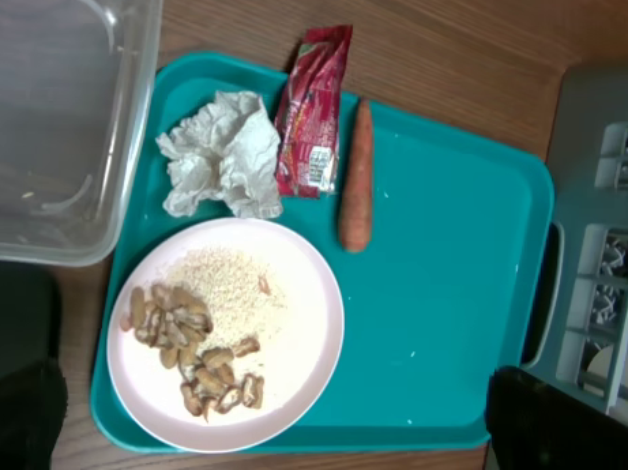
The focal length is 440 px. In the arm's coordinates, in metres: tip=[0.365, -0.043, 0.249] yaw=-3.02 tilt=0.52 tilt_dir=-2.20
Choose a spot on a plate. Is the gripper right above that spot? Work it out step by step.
Plate: at (244, 428)
Where the gripper would land: (155, 245)
Gap right in the picture ≈ 0.070 m
Gap up in the picture ≈ -0.156 m
Picture right, in the arm's axes = (cos(yaw), sin(yaw)) = (cos(-3.02), sin(-3.02)) = (-0.993, -0.121)
Picture up, in the arm's axes = (-sin(yaw), cos(yaw)) = (0.121, -0.993)
Move = gap right × picture right + gap up × picture up = 0.070 × (-0.993, -0.121) + (-0.156) × (0.121, -0.993) = (-0.088, 0.146) m
New position = tip + move = (0.365, -0.043) + (-0.088, 0.146) = (0.277, 0.103) m
Length of the move = √((-0.088)² + 0.146²) = 0.170 m
Lined up (within 0.02 m)? 0.170 ≥ 0.02, so no
